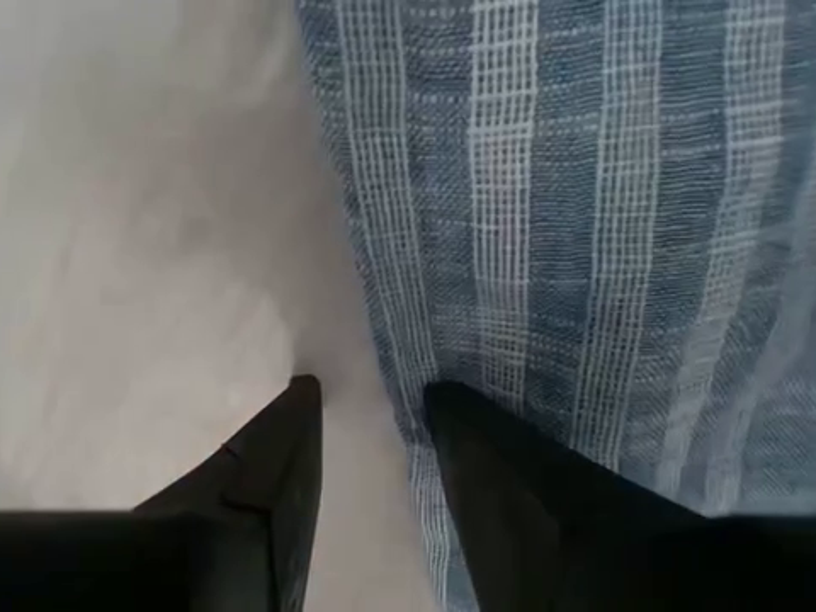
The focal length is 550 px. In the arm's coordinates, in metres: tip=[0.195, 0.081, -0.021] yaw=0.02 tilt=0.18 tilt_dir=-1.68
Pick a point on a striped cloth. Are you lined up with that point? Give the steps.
Striped cloth: pixel (602, 152)
Going straight down, the gripper lands at: (380, 402)
Error right in the image ~ 0.031 m
Error up in the image ~ 0.049 m
Image right, in the arm's axes = (cos(yaw), sin(yaw)) = (cos(0.02), sin(0.02)) = (1.000, 0.020)
Image up, in the arm's axes = (-sin(yaw), cos(yaw)) = (-0.020, 1.000)
Move = error right * image right + error up * image up = 0.031 * (1.000, 0.020) + 0.049 * (-0.020, 1.000) = (0.030, 0.050) m
Goal = tip + move = (0.195, 0.081) + (0.030, 0.050) = (0.225, 0.131) m
Distance to move = sqrt(0.030**2 + 0.050**2) = 0.058 m
Lined up (within 0.02 m)? 0.058 >= 0.02, so no
